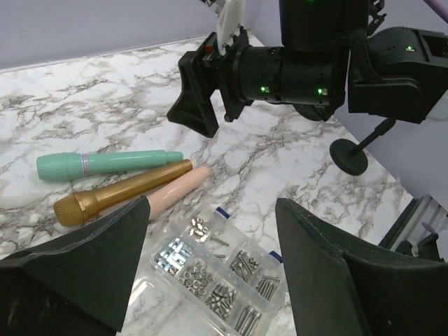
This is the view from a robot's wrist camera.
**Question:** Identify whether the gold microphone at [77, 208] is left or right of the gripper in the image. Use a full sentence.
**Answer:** The gold microphone at [77, 208] is positioned to the gripper's left.

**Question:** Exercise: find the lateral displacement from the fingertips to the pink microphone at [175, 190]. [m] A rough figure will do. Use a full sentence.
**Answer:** In the left-right direction, the pink microphone at [175, 190] is displaced from the claw by 0.08 metres to the left.

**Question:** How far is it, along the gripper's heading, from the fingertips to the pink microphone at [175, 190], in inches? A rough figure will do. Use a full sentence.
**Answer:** The along-axis distance from the fingertips to the pink microphone at [175, 190] works out to 8 inches.

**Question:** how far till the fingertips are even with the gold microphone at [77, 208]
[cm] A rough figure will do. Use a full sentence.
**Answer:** Along where the gripper points, the separation between its tips and the gold microphone at [77, 208] is 13 centimetres.

